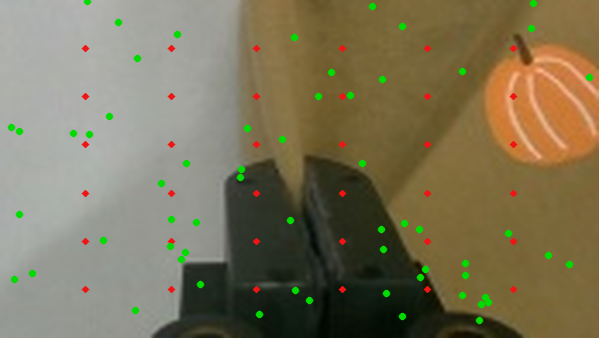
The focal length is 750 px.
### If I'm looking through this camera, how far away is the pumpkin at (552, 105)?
About 0.13 m

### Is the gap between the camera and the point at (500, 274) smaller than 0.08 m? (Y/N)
N

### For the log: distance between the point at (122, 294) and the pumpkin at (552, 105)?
About 0.08 m

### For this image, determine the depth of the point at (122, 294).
About 0.12 m

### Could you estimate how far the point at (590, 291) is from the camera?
About 0.12 m

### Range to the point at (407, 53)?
About 0.12 m

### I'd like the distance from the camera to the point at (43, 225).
About 0.12 m

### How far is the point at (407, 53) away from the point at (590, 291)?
About 0.05 m

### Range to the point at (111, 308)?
About 0.12 m

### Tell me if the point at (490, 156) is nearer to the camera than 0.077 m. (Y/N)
N

